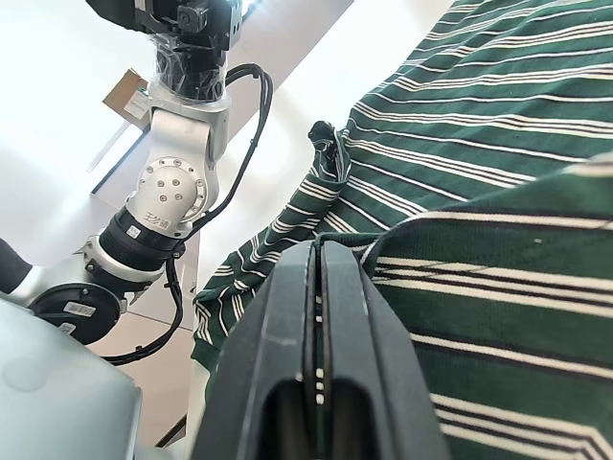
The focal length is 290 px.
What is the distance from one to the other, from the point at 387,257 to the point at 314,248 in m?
0.034

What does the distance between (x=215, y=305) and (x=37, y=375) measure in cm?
12.9

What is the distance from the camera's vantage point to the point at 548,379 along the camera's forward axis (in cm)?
9.6

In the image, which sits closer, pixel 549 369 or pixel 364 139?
pixel 549 369

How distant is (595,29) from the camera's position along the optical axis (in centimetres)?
18.2

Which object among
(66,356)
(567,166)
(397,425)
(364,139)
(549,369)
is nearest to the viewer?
(397,425)

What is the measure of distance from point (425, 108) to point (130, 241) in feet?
0.956

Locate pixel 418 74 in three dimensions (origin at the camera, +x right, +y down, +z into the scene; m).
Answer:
(0.112, -0.174, 0.296)

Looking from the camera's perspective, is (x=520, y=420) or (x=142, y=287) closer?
(x=520, y=420)

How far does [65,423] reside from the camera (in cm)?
18.1

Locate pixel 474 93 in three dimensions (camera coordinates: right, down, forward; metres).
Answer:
(0.130, -0.118, 0.226)

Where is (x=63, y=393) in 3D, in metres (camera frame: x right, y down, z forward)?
(-0.165, 0.100, 0.195)

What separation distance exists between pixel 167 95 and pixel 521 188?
0.265 m

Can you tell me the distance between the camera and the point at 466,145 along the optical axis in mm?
199

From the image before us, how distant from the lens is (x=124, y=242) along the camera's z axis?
10.48 inches

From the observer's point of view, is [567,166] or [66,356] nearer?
[567,166]

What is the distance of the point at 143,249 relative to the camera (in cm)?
27.2

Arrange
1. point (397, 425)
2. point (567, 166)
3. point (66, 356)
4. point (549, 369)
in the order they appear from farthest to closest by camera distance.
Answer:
point (66, 356) → point (567, 166) → point (549, 369) → point (397, 425)

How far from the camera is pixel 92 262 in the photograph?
26.8 centimetres

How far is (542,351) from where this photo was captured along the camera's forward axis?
0.099 m

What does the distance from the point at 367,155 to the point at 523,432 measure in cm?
23.3

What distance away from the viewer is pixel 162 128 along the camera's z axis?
0.256 m

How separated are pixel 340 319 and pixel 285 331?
0.48 inches
